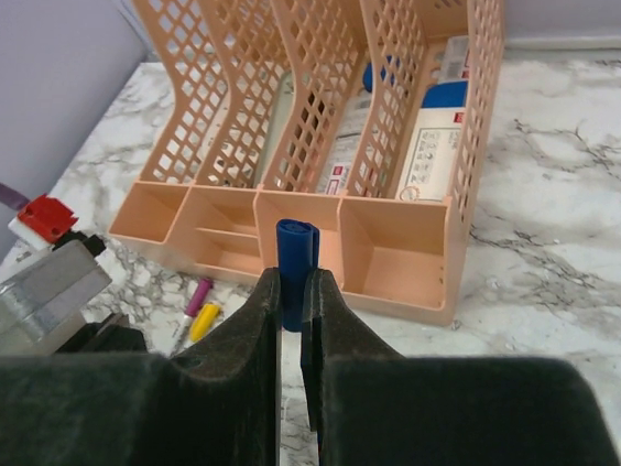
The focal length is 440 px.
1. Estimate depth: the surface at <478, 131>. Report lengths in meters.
The camera is 0.373 meters from the surface at <478, 131>.
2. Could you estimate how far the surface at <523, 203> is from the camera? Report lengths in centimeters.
Its depth is about 36.6 centimeters.
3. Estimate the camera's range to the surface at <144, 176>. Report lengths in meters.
Approximately 0.461 meters.
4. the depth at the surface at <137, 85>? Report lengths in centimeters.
The surface at <137, 85> sits about 73.5 centimeters away.
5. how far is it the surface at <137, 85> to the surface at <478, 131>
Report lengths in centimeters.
Straight line: 59.5 centimeters.
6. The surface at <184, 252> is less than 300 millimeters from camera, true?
No
